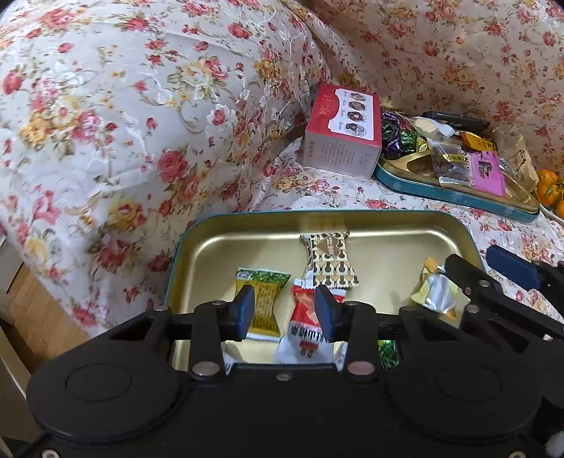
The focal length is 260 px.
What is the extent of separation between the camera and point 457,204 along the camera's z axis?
0.31m

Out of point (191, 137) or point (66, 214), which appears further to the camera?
point (191, 137)

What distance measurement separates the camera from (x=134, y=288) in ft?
0.62

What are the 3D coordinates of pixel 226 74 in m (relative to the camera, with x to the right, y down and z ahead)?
(-0.055, -0.147, 0.215)

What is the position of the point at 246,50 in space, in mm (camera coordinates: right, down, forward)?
(-40, -189, 230)

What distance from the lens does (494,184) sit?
0.29 m

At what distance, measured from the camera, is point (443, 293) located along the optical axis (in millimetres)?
218

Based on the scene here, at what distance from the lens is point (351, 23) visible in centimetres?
30.4

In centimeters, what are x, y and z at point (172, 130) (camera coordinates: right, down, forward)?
(-8.6, -7.6, 17.9)

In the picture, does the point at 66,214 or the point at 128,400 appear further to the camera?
the point at 66,214

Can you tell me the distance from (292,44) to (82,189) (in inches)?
12.01

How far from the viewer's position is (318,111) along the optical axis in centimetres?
33.3

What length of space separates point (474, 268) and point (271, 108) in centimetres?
26.6

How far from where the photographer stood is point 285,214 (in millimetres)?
270

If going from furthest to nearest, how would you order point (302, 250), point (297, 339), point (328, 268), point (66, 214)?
point (302, 250), point (328, 268), point (297, 339), point (66, 214)

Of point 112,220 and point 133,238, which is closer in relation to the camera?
point 112,220

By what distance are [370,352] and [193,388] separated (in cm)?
4.9

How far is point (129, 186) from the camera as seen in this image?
6.26 inches

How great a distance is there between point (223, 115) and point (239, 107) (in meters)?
0.02

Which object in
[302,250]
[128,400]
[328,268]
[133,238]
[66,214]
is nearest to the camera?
[128,400]

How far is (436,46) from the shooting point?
0.28 m

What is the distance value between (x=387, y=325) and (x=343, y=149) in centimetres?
27.1

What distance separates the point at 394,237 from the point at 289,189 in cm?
14.6
